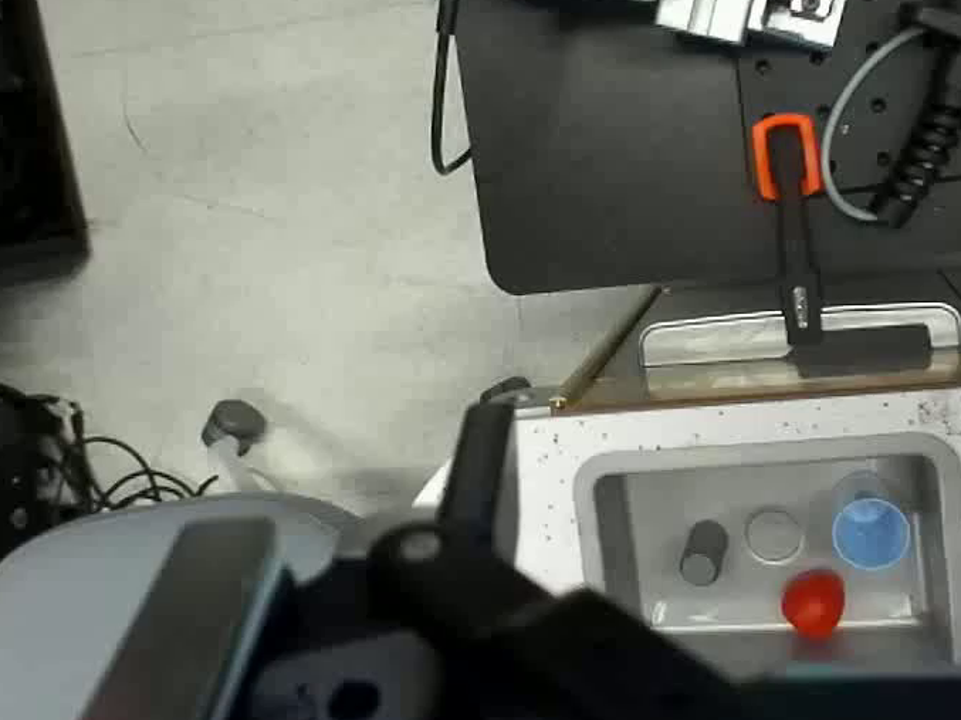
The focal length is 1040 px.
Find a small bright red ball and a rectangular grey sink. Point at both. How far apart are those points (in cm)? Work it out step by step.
Small bright red ball: at (812, 605), depth ~ 74.4 cm
Rectangular grey sink: at (761, 459), depth ~ 68.8 cm
Difference across the image ~ 12.0 cm
Depth difference = 74.4 - 68.8 = 5.6 cm
Distance = sqrt(difference across the image**2 + depth difference**2) = sqrt(12.0**2 + 5.6**2) = 13.2 cm
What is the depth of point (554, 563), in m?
0.734
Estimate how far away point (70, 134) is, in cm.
137.5
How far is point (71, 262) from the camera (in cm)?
138.1
